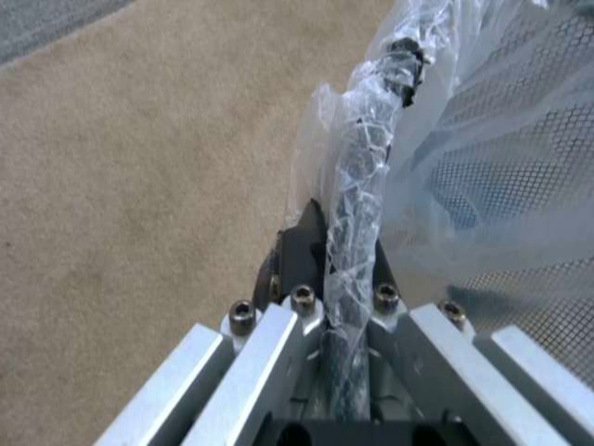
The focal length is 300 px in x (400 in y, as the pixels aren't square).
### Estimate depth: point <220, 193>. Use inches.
22.0 in

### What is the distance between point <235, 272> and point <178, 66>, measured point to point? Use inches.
13.7 in

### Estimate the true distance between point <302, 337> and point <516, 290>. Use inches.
7.4 in

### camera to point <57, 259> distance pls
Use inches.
16.3 in

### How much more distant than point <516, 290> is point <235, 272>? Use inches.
12.3 in

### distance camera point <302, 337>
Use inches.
3.7 in

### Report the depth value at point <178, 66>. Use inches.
24.2 in

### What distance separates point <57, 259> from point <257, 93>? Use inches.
17.4 in

